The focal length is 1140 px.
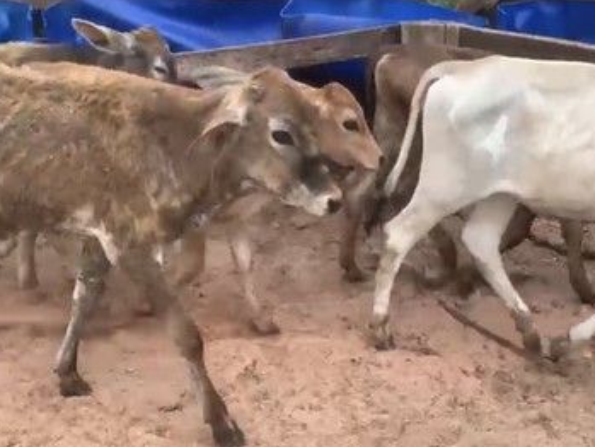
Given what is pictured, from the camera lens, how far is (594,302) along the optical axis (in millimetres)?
4621

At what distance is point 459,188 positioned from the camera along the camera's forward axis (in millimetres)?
3946

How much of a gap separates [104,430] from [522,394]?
1.41 meters

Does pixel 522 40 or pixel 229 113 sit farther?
pixel 522 40

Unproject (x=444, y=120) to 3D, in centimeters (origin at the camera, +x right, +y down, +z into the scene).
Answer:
(51, -36, 394)

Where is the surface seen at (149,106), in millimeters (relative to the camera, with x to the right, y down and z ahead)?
(-449, -354, 3457)

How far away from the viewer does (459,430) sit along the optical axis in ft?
11.9

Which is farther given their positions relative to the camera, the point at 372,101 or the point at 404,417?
the point at 372,101

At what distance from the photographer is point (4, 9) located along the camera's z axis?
5273mm

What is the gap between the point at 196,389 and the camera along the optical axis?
3.50 metres

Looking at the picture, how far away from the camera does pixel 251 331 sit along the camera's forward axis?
4.42 m

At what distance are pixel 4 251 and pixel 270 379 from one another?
1.64 metres

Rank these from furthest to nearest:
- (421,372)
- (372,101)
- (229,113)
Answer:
(372,101) → (421,372) → (229,113)

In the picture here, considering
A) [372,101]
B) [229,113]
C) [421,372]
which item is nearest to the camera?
[229,113]

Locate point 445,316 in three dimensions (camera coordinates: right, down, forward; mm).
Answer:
(598, 375, 4579)

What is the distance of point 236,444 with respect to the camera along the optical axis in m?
3.48

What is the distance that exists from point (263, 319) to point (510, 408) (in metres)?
1.08

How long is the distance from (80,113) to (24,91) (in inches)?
8.1

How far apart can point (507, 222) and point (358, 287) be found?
90cm

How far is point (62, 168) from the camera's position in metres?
3.46

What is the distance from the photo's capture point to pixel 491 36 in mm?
4527

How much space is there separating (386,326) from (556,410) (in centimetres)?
75

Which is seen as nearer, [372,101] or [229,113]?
[229,113]
